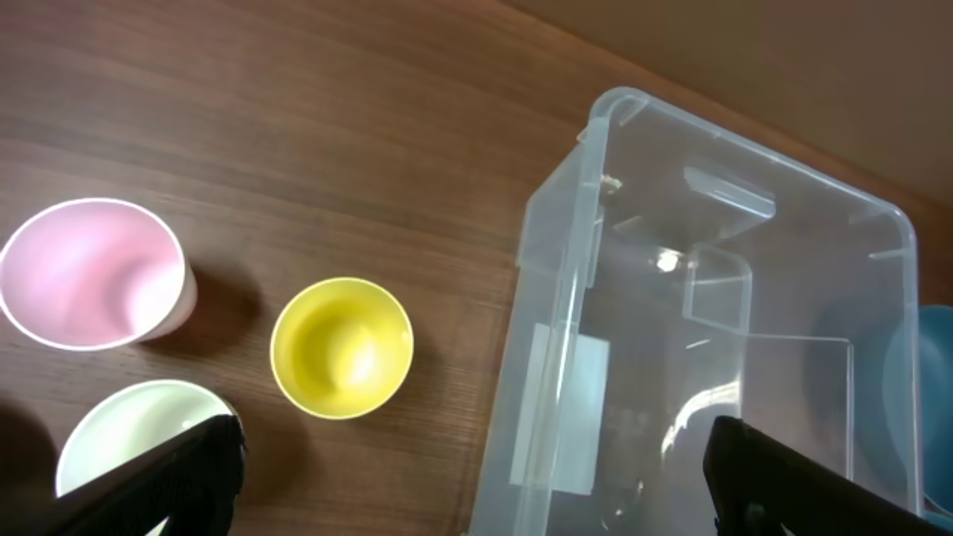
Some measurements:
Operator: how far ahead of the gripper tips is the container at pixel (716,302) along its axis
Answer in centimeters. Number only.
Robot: 32.0
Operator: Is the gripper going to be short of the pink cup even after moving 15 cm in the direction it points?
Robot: yes
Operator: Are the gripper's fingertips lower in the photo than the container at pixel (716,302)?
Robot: yes
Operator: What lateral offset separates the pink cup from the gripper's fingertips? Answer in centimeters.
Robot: 23.4 left
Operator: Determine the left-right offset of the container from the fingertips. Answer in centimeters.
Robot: 22.4 right
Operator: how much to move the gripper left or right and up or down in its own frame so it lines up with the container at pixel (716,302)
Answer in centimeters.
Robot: 22.4 right, then 15.4 down
